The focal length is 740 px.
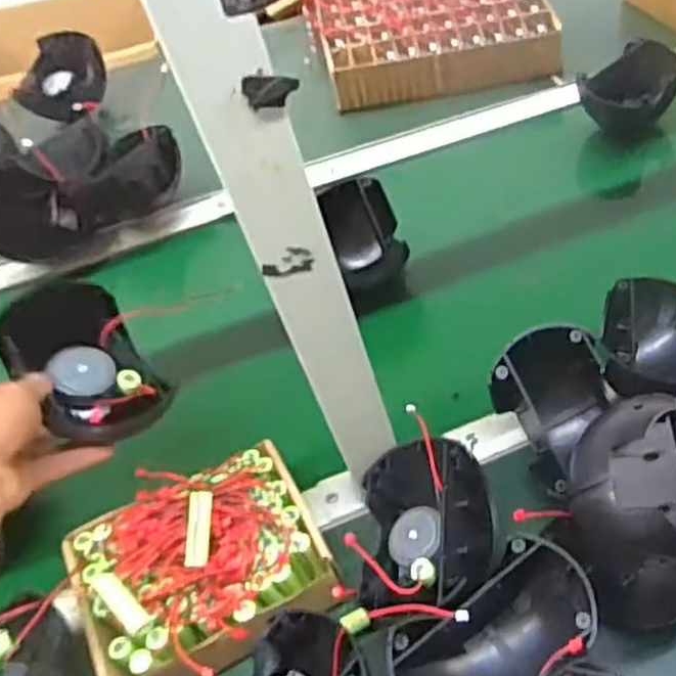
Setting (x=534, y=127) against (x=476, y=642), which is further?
(x=534, y=127)

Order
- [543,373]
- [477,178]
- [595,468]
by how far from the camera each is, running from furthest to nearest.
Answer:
[477,178] > [543,373] > [595,468]

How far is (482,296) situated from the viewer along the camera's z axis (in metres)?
0.799

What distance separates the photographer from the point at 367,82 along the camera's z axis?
3.287 ft

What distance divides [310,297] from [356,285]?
30.5cm

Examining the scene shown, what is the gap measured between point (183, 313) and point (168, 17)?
1.471 ft

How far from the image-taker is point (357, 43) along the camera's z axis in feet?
3.397

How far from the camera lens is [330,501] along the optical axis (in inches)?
24.07

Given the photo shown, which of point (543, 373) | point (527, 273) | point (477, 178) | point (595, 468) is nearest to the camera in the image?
point (595, 468)

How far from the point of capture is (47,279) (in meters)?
0.915

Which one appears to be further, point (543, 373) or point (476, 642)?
point (543, 373)

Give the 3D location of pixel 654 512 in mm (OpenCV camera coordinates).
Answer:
(201, 111, 428)

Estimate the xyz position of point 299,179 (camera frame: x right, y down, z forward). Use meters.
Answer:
(-0.014, -0.078, 0.400)

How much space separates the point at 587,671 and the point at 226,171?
343 mm

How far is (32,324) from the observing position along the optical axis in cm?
89.5

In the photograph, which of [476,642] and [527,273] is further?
[527,273]

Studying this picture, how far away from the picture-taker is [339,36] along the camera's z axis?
1.063 metres

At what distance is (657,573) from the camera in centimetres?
41.9

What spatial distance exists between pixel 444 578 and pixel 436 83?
726mm

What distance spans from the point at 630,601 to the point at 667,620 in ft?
0.089

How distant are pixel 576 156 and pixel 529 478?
52.6cm

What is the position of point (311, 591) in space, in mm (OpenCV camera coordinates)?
(-15, 179, 516)

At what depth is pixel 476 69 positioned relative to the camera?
0.985 meters
